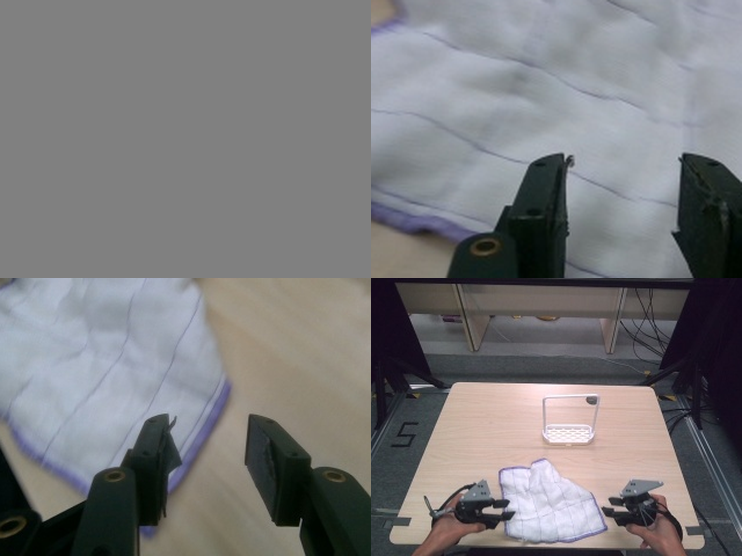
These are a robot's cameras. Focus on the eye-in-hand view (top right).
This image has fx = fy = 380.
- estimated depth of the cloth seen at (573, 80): 19.4 centimeters
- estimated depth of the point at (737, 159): 17.5 centimeters
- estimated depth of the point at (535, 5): 22.6 centimeters
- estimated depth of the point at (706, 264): 7.9 centimeters
